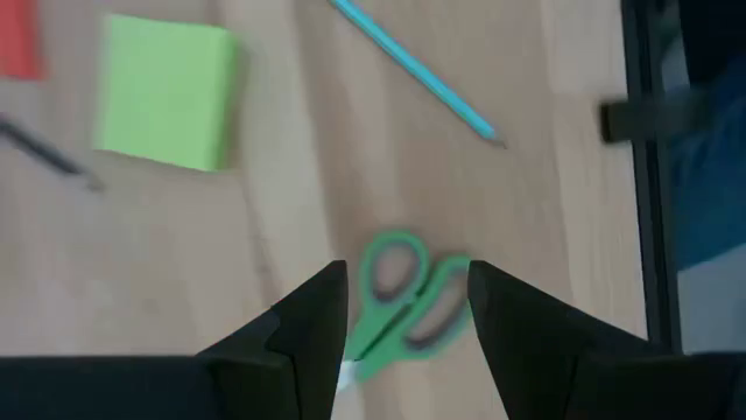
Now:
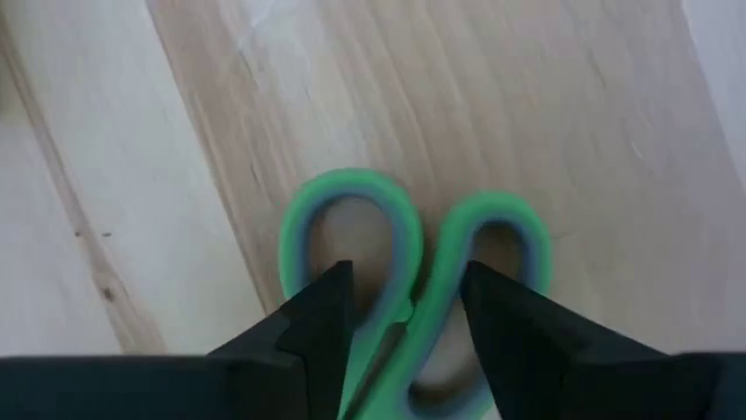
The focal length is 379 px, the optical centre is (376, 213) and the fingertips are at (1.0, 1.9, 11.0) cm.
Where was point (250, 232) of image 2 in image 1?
[339, 252]
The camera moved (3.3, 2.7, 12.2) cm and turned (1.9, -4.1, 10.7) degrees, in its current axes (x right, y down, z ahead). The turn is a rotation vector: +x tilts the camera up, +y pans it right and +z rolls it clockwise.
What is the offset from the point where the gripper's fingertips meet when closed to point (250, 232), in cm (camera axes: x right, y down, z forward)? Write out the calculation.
Same point in image 1: (339, 252)
Lens distortion: small
Corrected for the turn = (339, 252) rotated by (-1.9, 4.1, -10.7) degrees = (375, 268)
Parallax in x = 375 - 250 = 125 px
Pixels from centre = 375 - 376 = -1 px
Depth = (focal length * move right - pixels from centre * move ahead) / parallax = (379 * 3.3 - (-1) * 12.2) / 125 = (1250.7 - (-12.2)) / 125 = 1262.9 / 125 = 10.1 cm
Right of the camera = (x - centre x) * depth / focal length = (250 - 376) * 10.1 / 379 = -3.4 cm
Down from the camera = (y - centre y) * depth / focal length = (232 - 213) * 10.1 / 379 = 0.5 cm
From the fingertips = (right, down, depth) - fingertips = (-3.4, 0.5, 10.1) - (1.0, 1.9, 11.0) = (-4.4, -1.4, -0.9) cm
Is that point where the fingertips would close? maybe
